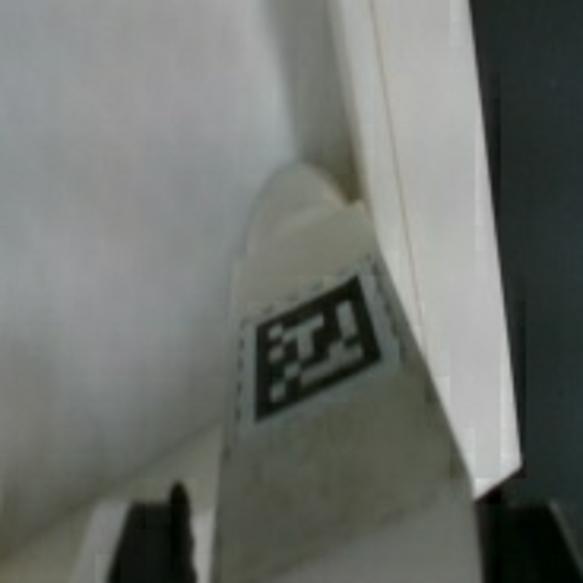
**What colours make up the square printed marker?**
The marker is black and white.

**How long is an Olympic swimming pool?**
50 metres

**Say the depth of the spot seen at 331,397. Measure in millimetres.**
78 mm

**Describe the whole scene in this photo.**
A blurry close-up shows a pale, tapering piece with a square black-and-white marker on it, pointing away from the camera. A broad whitish surface fills the left side, and a pale edge or panel runs along the right. Beyond that edge is a dark area, and dark parts show at the bottom corners.

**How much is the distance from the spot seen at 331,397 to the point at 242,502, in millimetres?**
17 mm

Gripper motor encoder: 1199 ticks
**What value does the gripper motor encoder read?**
The gripper motor encoder reads 1199 ticks.

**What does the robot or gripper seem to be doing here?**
It seems to be reaching in close to a pale panel or edge, perhaps to grip or push it.

